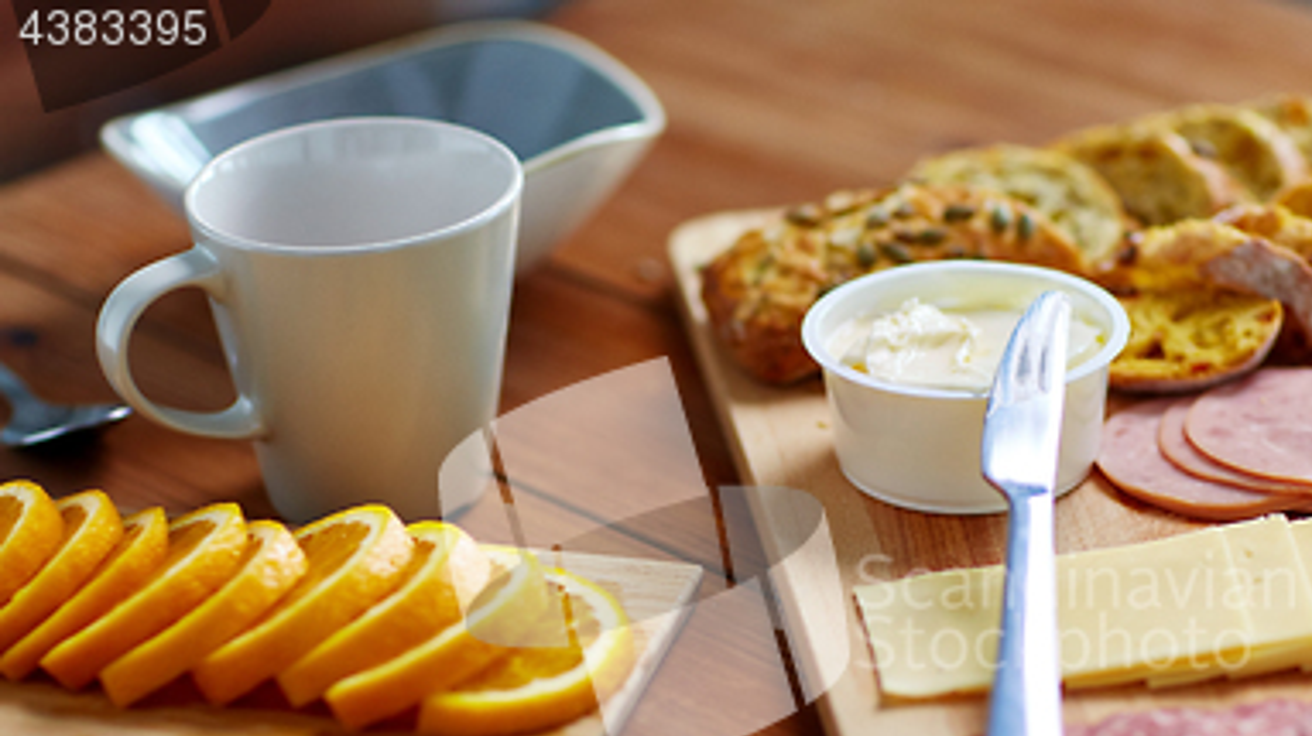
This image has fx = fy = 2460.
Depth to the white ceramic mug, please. That's 29.7 inches.
